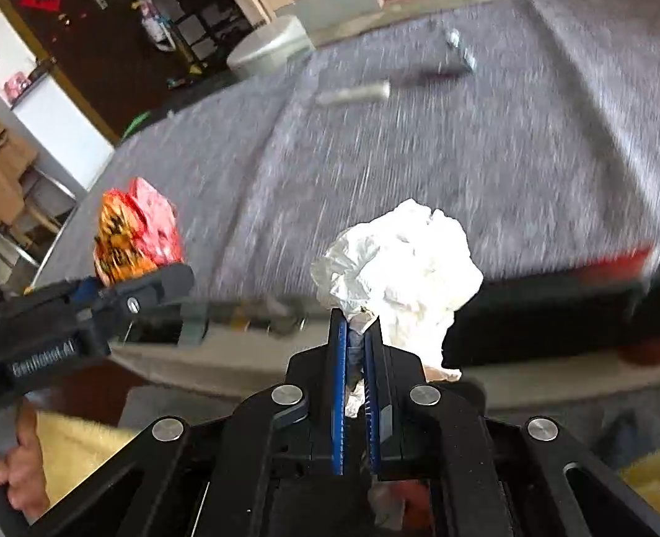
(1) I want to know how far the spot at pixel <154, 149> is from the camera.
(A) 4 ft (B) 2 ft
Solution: (B)
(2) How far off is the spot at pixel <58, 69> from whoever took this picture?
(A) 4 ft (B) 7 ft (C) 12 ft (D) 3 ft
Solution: (A)
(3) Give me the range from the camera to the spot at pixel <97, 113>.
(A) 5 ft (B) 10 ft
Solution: (A)
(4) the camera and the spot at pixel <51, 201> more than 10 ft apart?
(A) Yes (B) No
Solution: (B)
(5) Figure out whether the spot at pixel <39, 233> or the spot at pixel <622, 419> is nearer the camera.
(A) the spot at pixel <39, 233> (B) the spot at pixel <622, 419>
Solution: (B)
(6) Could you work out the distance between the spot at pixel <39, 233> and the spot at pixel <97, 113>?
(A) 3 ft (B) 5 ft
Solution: (A)
